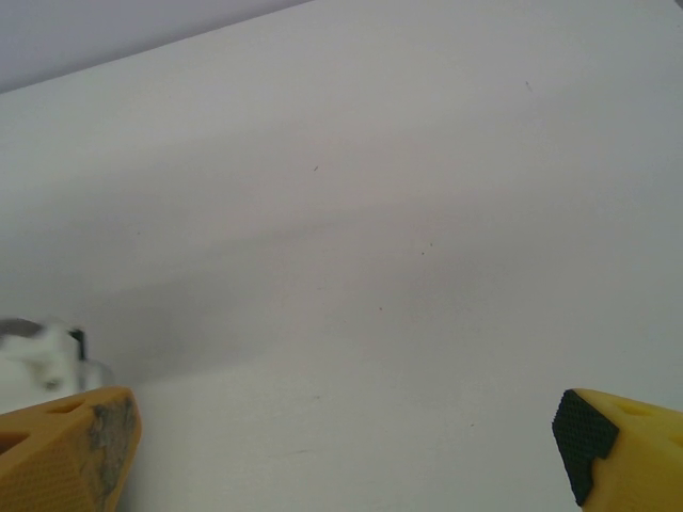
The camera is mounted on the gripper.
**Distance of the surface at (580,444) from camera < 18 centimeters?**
Yes.

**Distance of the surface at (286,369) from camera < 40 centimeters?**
Yes.

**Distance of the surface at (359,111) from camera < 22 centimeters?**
No.

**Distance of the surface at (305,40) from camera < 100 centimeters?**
Yes.

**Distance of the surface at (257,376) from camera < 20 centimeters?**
No.

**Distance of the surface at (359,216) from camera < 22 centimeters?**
No.

